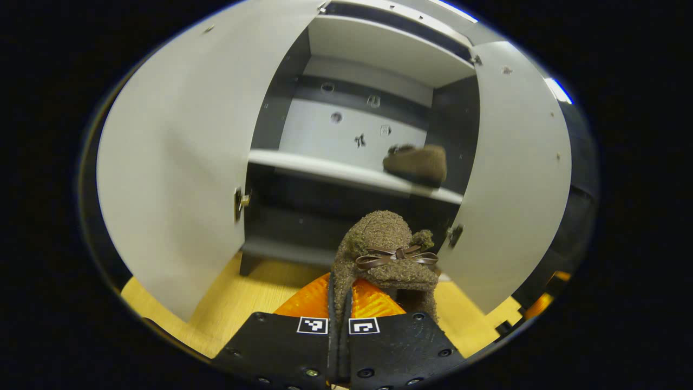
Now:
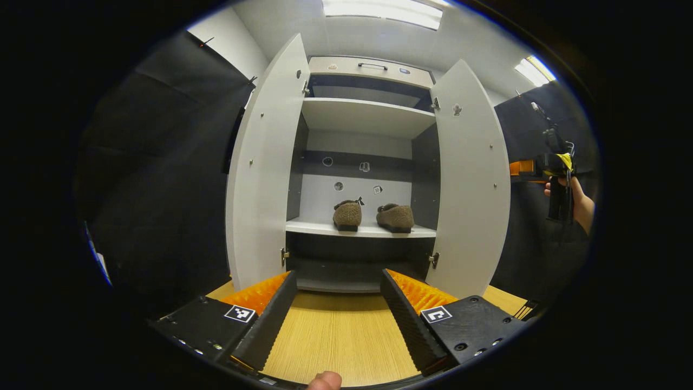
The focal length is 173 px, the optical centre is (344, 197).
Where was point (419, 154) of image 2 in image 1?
[442, 104]
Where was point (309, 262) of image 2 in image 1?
[281, 214]
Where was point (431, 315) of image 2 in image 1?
on the gripper
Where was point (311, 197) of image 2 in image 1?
[298, 126]
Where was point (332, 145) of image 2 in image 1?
[337, 70]
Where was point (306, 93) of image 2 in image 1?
[321, 12]
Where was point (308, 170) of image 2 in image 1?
[301, 95]
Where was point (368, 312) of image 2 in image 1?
hidden
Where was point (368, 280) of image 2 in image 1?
hidden
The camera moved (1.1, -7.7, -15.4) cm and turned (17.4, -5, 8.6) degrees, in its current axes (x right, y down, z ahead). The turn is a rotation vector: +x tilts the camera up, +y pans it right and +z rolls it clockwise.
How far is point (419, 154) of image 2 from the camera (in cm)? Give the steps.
Match in image 1: (442, 104)
Lens distortion: too large to triangulate
Depth ≈ 66.9 cm
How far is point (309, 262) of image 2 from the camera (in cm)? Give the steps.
Match in image 1: (281, 214)
Lens distortion: too large to triangulate
Depth ≈ 62.8 cm
